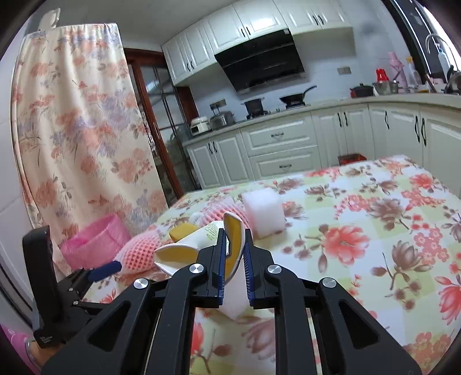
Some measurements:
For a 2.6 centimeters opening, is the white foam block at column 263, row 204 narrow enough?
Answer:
No.
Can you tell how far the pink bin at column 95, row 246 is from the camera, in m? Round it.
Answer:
0.33 meters.
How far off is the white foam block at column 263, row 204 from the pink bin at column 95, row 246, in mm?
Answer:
414 millimeters.
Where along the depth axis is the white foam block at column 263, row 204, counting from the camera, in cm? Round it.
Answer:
27 centimeters.
